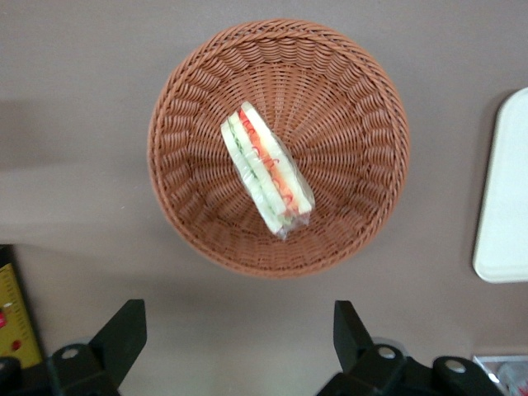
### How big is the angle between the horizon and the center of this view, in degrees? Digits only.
72

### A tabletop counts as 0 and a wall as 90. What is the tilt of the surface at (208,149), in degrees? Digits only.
7

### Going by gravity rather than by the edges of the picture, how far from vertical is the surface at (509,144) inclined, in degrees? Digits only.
89

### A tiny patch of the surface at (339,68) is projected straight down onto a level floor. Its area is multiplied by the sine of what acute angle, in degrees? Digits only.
26

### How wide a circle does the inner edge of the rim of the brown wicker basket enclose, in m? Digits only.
0.27

